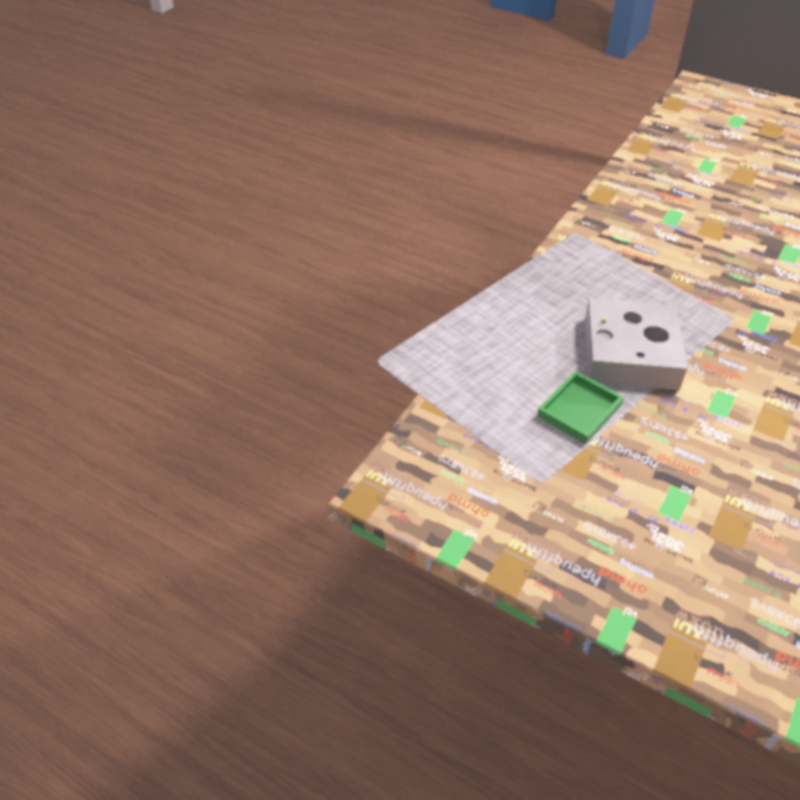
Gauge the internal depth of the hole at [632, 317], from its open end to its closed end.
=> 1.3 centimetres
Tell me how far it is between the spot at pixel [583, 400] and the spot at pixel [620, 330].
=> 10.4 centimetres
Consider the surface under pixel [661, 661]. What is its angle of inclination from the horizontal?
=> 1 deg
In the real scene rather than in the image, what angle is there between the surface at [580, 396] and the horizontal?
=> 0 deg
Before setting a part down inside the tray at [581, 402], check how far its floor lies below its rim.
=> 1.0 centimetres
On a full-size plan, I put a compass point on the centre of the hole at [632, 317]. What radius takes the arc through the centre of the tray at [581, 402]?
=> 14.4 centimetres
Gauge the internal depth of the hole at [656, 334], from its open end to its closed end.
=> 2.3 centimetres
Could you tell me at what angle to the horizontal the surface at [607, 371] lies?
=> 90 deg
